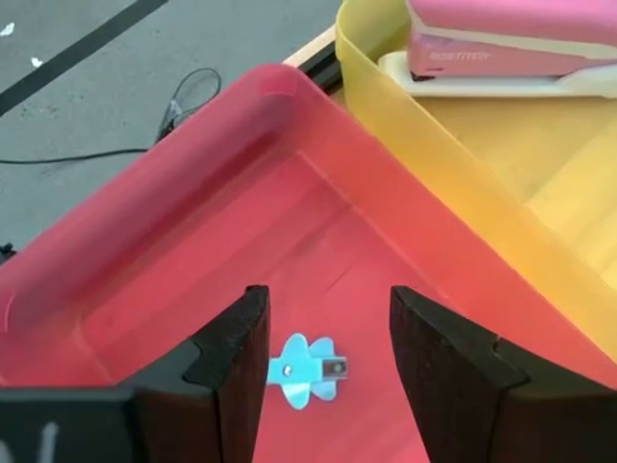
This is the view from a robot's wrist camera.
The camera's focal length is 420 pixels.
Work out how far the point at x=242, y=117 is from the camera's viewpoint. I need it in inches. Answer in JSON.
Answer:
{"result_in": 8.3}
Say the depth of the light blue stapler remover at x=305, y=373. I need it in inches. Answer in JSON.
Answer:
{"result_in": 8.4}
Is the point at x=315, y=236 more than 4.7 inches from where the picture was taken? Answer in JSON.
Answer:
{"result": true}
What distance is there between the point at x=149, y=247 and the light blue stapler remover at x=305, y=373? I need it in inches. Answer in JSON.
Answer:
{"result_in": 4.5}
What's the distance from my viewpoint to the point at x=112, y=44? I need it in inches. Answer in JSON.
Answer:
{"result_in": 50.8}
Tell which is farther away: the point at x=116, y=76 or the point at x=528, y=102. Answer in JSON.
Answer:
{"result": "point at x=116, y=76"}
